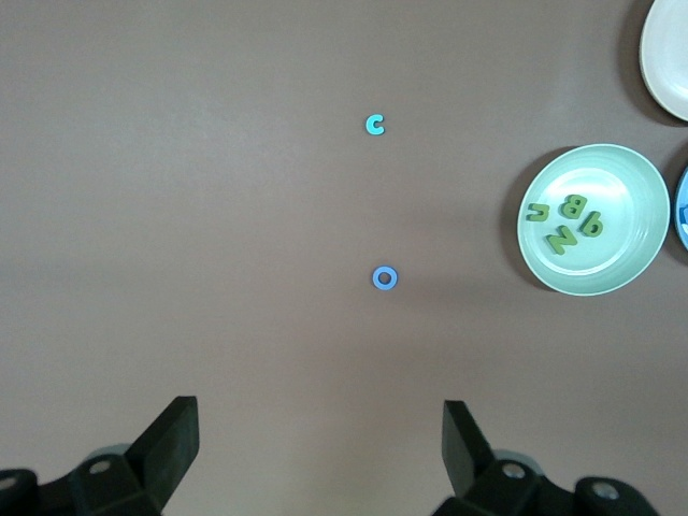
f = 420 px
1. Suppose someone at the camera is told the green letter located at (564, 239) is rightward of the blue plus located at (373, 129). Were they told the truth? Return JSON.
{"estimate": "yes"}
2. In a Ken Burns effect going from the blue plus to the green letter, does the view drift left or right? Return JSON.
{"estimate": "right"}
3. Suppose the gripper picks items starting from the bottom of the frame and working up. Which of the green letter or the blue plus does it pick second? Return JSON.
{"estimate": "the blue plus"}
